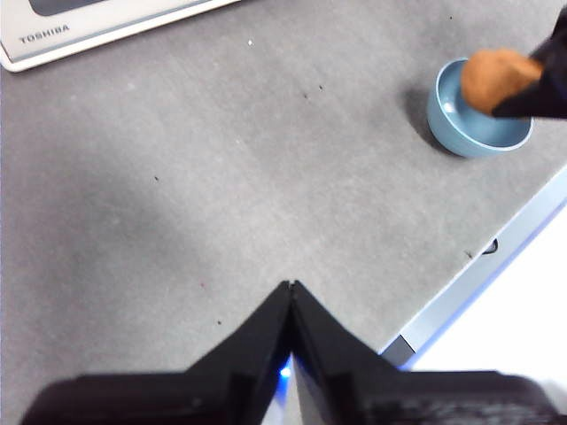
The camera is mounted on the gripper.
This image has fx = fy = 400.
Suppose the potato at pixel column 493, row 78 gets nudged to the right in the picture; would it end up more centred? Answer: no
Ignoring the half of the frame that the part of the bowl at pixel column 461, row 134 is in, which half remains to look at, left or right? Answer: left
